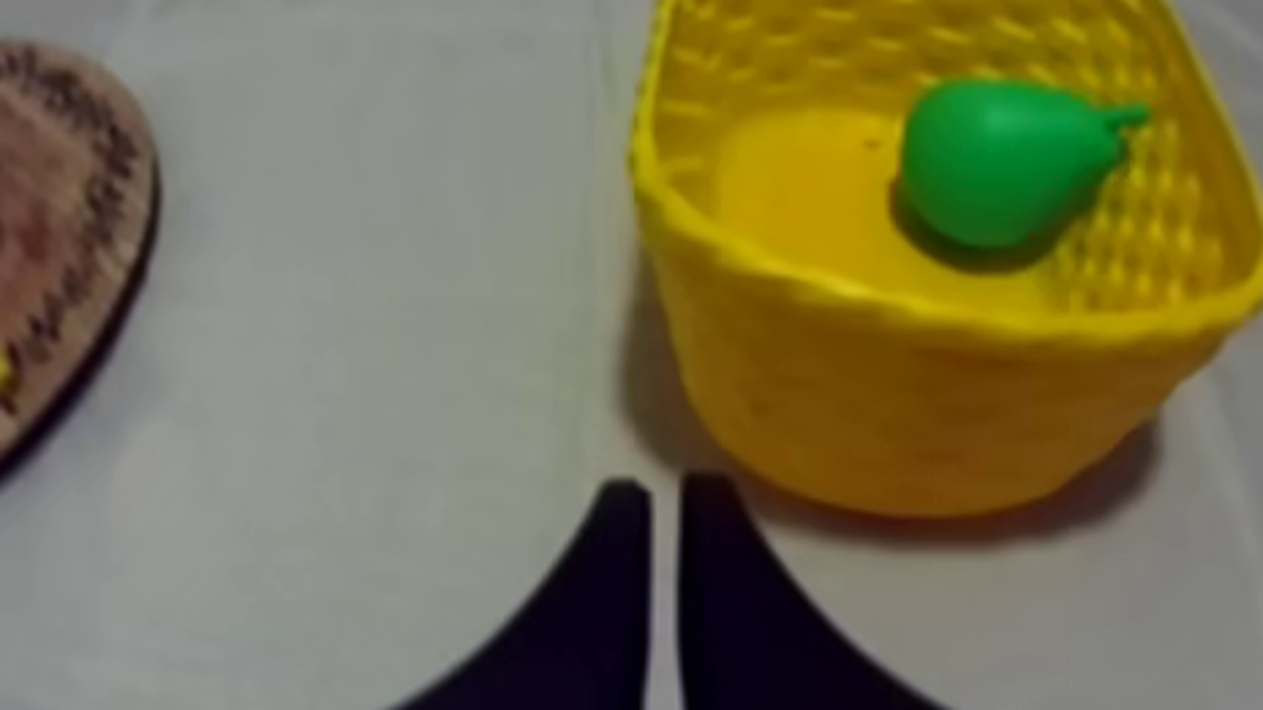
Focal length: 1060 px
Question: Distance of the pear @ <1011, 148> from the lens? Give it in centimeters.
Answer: 35.6 centimeters

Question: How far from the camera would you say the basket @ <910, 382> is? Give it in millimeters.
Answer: 247 millimeters

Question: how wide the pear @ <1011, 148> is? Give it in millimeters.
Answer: 72 millimeters

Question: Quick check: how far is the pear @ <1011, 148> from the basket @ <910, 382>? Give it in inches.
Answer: 5.6 inches

